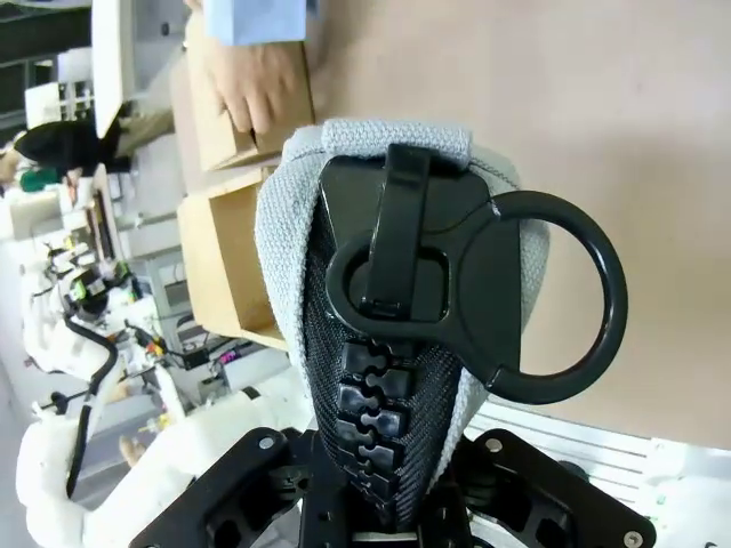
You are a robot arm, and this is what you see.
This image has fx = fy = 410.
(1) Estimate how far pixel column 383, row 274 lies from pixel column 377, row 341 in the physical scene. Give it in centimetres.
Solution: That's roughly 1.3 cm.
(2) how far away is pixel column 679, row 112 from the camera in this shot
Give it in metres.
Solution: Close to 0.218 m.
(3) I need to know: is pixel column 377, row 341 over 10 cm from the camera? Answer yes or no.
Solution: no
